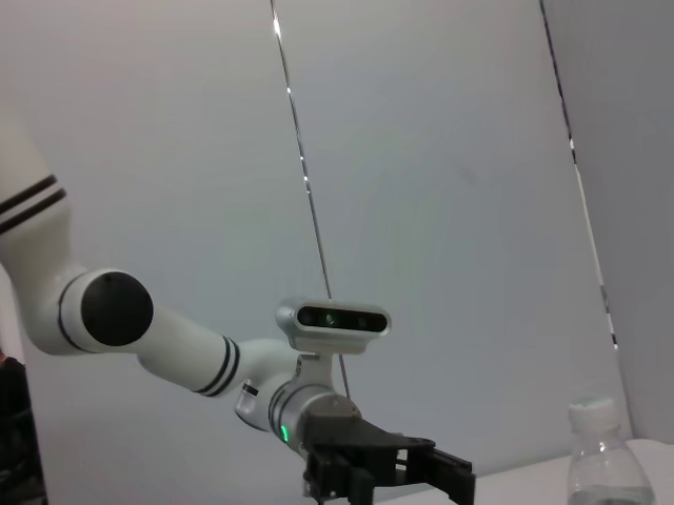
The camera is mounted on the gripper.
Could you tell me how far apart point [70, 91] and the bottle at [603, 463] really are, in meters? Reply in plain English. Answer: approx 0.755 m
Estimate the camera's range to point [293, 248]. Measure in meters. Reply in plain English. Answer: Roughly 0.878 m from the viewpoint.
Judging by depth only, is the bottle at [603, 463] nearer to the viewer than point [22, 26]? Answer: yes
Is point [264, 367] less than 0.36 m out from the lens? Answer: no
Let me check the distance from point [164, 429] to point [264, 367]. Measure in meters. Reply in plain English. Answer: That's roughly 0.354 m.
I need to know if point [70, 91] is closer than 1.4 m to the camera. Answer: yes
